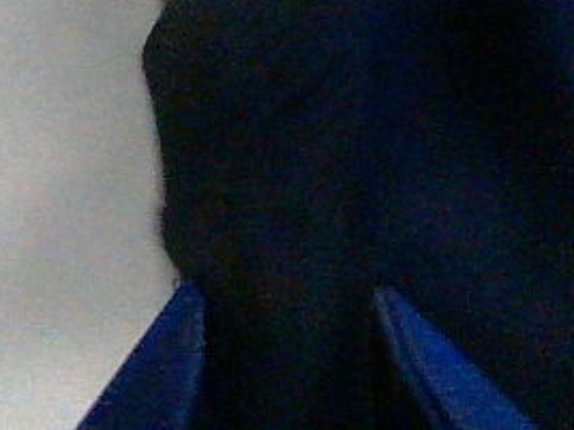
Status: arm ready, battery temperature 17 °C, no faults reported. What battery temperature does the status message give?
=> The battery temperature is 17 °C.
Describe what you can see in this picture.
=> A blurry, dark, cloth-like shape fills most of the view beside a pale surface on the left, with two blue gripper fingers at the bottom.
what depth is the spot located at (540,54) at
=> 5.3 inches
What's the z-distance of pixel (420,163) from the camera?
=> 4.6 inches
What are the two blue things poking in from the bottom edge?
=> The gripper's fingers
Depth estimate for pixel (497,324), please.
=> 4.5 inches
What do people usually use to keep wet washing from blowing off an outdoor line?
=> Clothes pegs
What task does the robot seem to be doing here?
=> It seems to be handling or reaching for some dark, cloth-like material.
